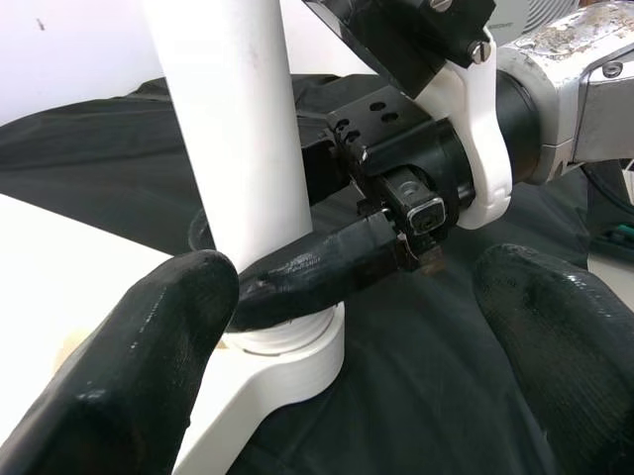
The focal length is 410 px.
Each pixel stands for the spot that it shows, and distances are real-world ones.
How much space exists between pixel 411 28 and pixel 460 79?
0.026 meters

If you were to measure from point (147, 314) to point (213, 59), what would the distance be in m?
0.074

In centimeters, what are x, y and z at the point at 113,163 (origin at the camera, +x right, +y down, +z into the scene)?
(-22.0, -7.2, 42.0)

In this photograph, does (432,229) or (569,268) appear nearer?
(569,268)

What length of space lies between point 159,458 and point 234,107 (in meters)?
0.088

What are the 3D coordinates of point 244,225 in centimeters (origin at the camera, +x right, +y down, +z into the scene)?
(-2.4, -0.2, 12.5)

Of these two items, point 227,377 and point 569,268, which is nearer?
point 569,268

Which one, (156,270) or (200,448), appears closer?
(156,270)

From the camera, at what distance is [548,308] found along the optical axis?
0.239 ft

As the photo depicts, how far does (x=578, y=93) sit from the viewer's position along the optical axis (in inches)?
5.32

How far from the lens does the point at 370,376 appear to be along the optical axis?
0.197 metres

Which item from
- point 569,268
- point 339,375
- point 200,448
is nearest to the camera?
point 569,268

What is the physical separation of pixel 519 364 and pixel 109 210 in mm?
351

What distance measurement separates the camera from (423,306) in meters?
0.229

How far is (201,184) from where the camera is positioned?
12.9 cm

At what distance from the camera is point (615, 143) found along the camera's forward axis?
0.143 m

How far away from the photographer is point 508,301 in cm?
8.6

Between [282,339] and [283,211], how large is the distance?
65 mm

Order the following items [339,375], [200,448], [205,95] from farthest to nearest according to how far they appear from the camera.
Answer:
1. [339,375]
2. [200,448]
3. [205,95]

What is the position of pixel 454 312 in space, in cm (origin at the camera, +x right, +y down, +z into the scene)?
(7.3, 4.4, 22.4)

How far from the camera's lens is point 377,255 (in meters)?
0.121

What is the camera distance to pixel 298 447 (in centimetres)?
17.2
